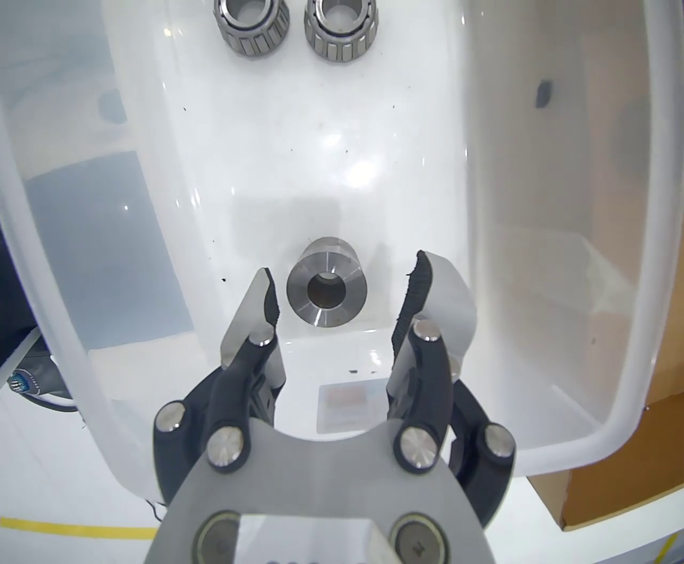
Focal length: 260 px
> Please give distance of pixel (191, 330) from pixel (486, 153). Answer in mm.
About 223 mm.
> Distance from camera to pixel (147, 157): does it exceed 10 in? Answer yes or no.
No.
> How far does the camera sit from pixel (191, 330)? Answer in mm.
About 184 mm.
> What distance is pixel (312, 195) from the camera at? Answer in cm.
About 15.7 cm.
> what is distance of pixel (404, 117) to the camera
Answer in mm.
About 143 mm.
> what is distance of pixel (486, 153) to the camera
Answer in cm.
About 13.7 cm.
